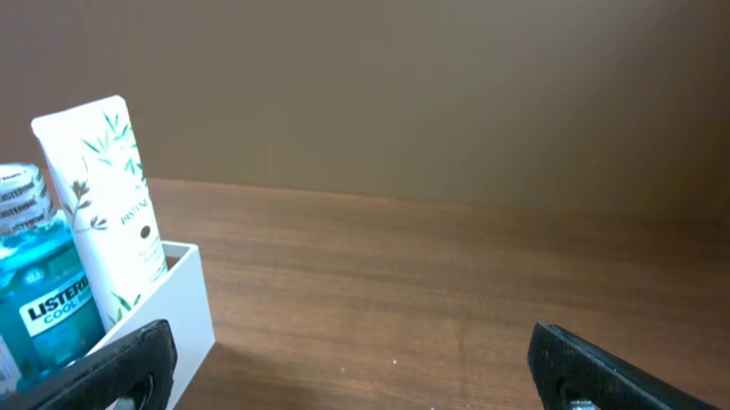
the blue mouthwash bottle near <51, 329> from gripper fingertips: 25.1 centimeters.
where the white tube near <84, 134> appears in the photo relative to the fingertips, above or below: Above.
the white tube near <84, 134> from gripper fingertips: 20.4 centimeters.
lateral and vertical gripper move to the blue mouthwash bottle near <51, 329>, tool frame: 20.2 centimeters left and 10.2 centimeters down.
